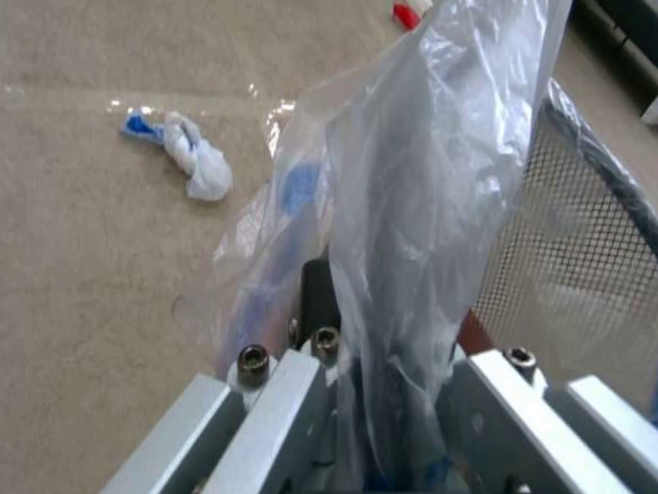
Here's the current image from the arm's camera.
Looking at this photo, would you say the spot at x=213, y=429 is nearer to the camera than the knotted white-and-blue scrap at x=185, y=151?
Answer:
yes
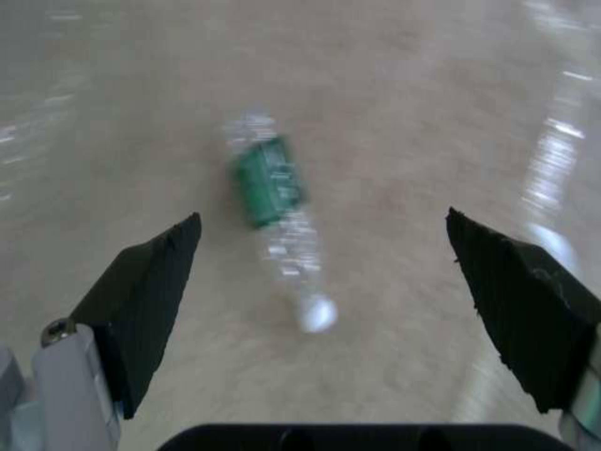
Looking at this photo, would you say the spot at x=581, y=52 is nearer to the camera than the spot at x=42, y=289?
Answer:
no
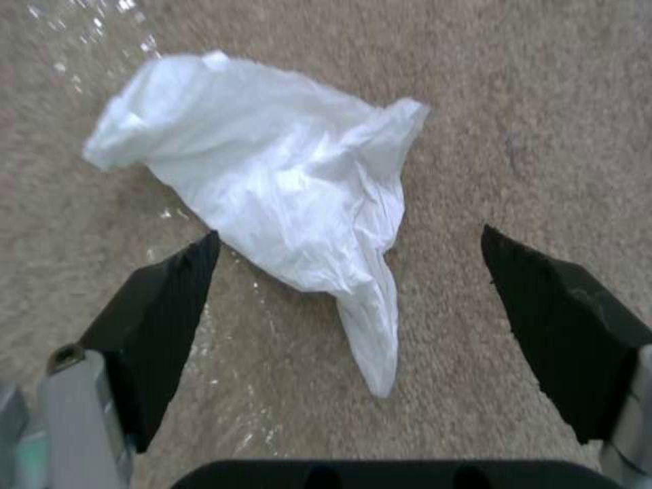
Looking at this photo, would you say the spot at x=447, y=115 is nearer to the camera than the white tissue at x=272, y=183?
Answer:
no
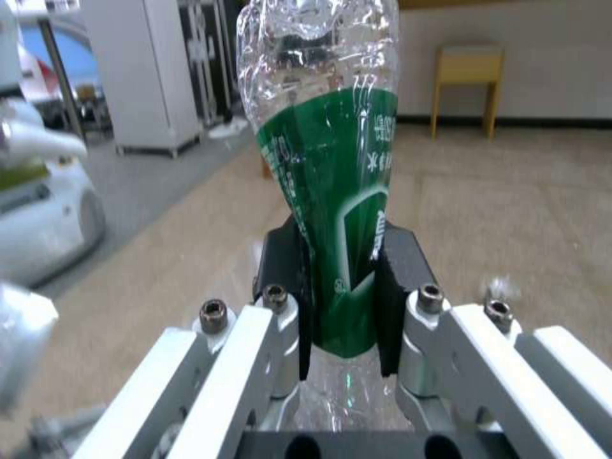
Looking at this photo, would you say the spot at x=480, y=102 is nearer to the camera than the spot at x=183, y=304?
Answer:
no
